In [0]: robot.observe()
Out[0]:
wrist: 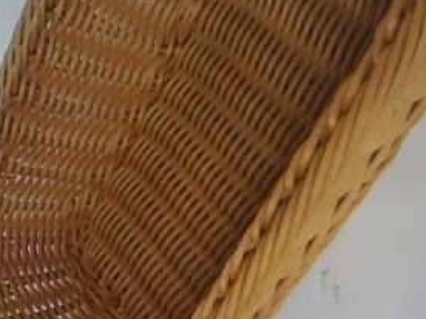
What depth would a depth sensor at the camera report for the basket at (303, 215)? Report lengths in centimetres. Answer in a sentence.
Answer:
From the lens, the basket at (303, 215) is about 27.0 centimetres away.
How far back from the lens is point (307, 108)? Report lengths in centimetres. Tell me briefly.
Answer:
Point (307, 108) has a depth from the camera of 35.6 centimetres.
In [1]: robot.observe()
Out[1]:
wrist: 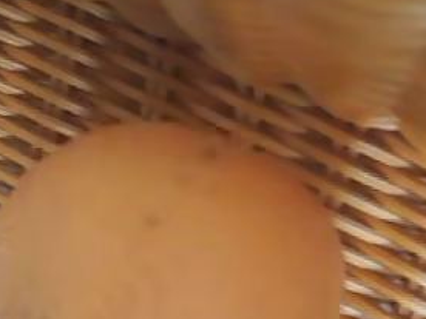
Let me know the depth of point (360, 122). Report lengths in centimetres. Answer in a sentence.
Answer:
Seen from the camera, point (360, 122) lies at a depth of 15.9 centimetres.
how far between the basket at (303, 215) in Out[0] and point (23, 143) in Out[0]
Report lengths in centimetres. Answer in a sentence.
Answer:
Measured point to point, the basket at (303, 215) in Out[0] and point (23, 143) in Out[0] are 17.8 centimetres apart.
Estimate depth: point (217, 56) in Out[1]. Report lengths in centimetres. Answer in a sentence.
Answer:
Looking through the camera, point (217, 56) in Out[1] is about 15.8 centimetres away.
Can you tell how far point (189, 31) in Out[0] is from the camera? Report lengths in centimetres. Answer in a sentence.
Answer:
The distance between the lens and point (189, 31) in Out[0] is 40.7 centimetres.
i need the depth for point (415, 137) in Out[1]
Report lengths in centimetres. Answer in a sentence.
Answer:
Judging by eye, point (415, 137) in Out[1] is 15.2 centimetres from the camera.
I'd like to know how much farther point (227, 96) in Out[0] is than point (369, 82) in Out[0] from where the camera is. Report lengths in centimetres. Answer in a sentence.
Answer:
The depth of point (227, 96) in Out[0] exceeds that of point (369, 82) in Out[0] by 13.0 centimetres.
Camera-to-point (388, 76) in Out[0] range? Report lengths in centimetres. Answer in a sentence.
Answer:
Point (388, 76) in Out[0] appears at a camera distance of 25.4 centimetres.
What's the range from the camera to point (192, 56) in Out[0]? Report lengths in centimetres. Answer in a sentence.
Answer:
From the lens, point (192, 56) in Out[0] is about 40.4 centimetres away.
